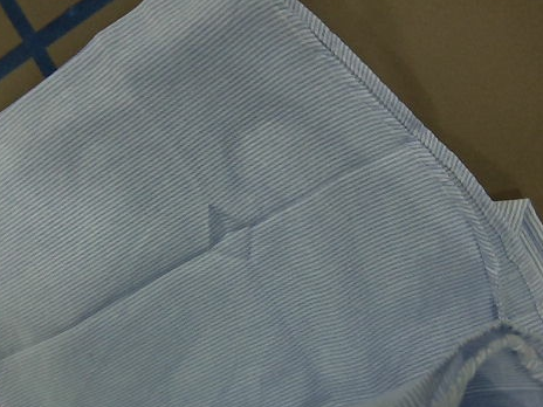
- What's the z-distance of the spot at (x=26, y=184) from the camera? Use centimeters. Digits only.
= 32.8
- What's the camera depth reading for the spot at (x=363, y=307)? Use centimeters. Digits only.
= 31.3
- Estimate the camera's range to the spot at (x=501, y=305). Use centimeters. Digits only.
= 30.0
- quick q: the spot at (x=60, y=78) under 60 centimetres from the cam? Reply YES or NO.
= YES
- Can you measure the spot at (x=363, y=307) to the spot at (x=198, y=342)? Use centimeters. Digits only.
= 10.5
- what is distance of the spot at (x=198, y=342) to the camera
Use centimeters. Digits only.
= 33.5
- How far into the scene is the spot at (x=260, y=323), counting from the camera? Use centimeters. Digits only.
= 32.4
- Estimate how far from the lens the spot at (x=254, y=206) is. Use centimeters. Digits only.
= 30.7
